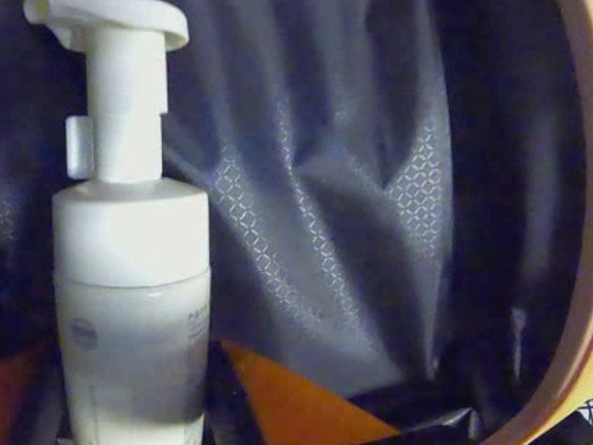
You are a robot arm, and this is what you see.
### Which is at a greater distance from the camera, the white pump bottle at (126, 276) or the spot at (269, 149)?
spot at (269, 149)

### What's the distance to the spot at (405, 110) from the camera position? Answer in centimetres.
16.8

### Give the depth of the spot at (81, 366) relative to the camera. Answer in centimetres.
10.3

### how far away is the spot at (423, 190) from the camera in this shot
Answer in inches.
7.0

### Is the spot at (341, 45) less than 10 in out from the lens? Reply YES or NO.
YES

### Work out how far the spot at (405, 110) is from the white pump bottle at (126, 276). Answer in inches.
4.9

